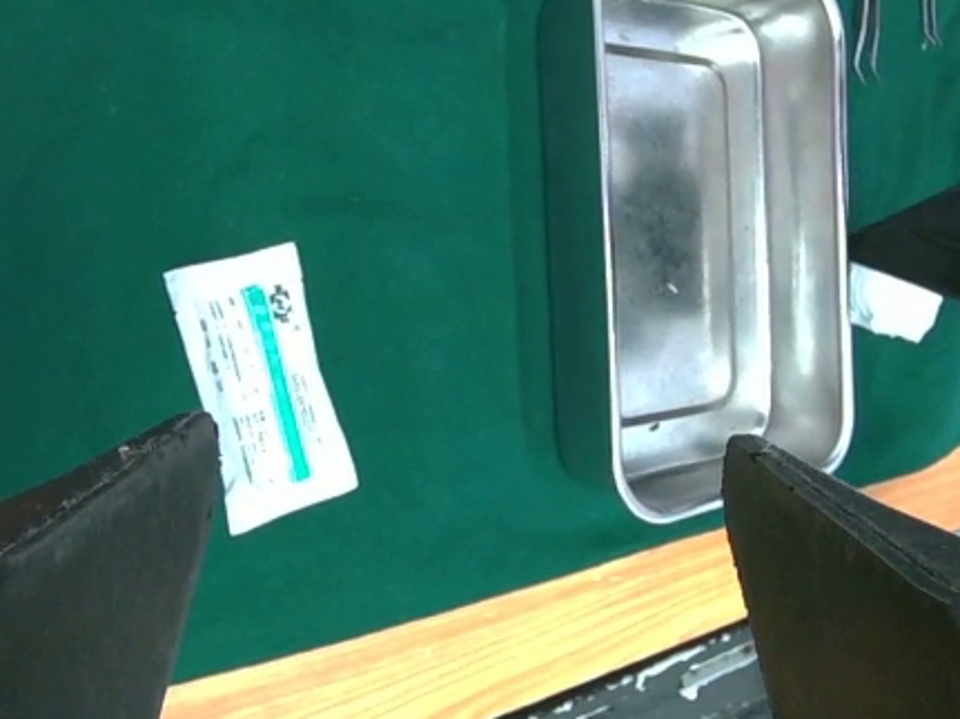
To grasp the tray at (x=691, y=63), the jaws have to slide right.
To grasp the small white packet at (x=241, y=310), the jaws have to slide left.
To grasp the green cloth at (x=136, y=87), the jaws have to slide left.
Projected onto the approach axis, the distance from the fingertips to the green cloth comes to 158 mm.
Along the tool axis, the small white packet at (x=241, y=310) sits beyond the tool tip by 117 mm.
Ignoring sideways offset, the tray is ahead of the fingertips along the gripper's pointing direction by 293 mm.
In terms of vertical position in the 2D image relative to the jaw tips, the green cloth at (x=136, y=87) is further up.
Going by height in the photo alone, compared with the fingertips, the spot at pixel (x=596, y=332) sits higher.
